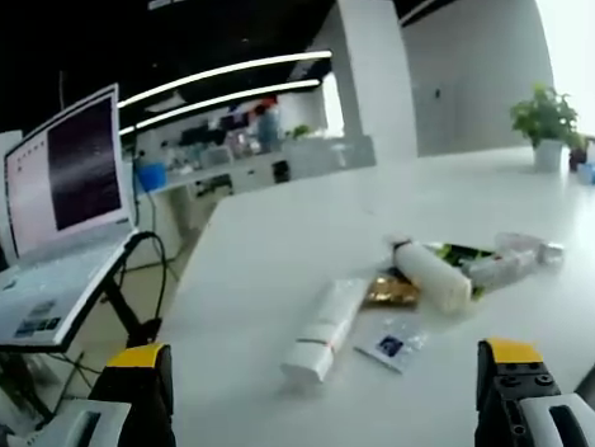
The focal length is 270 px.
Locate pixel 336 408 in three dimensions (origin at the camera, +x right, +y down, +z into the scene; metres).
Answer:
(0.031, 0.157, 0.189)

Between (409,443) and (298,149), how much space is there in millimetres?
1332

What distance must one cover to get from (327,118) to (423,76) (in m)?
2.327

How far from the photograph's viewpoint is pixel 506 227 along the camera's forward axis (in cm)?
40.0

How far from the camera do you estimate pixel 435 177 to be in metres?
0.823

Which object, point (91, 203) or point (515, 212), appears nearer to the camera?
point (91, 203)

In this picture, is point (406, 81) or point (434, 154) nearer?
point (406, 81)

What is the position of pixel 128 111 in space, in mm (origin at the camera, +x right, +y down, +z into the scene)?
(-3275, -2163, 4114)

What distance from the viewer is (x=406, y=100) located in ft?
8.486

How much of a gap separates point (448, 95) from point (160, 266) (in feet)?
12.061

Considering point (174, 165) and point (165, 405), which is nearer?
point (165, 405)

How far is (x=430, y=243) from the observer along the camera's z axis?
42.0 centimetres

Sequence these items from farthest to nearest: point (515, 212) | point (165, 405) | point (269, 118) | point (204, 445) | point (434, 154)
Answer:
1. point (269, 118)
2. point (434, 154)
3. point (515, 212)
4. point (204, 445)
5. point (165, 405)

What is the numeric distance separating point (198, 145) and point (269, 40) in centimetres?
227.2

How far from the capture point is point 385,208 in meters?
0.625

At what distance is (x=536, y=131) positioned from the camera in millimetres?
699

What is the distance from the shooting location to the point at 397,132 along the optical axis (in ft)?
8.912

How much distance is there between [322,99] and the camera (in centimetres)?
482.8

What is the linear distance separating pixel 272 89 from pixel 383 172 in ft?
14.296

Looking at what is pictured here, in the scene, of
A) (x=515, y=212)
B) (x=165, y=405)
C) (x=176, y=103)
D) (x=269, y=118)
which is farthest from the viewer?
(x=176, y=103)

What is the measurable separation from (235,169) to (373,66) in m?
1.767

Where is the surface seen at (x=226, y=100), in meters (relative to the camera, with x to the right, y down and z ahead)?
(-1.369, -2.314, 4.616)

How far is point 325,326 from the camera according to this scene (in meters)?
0.254
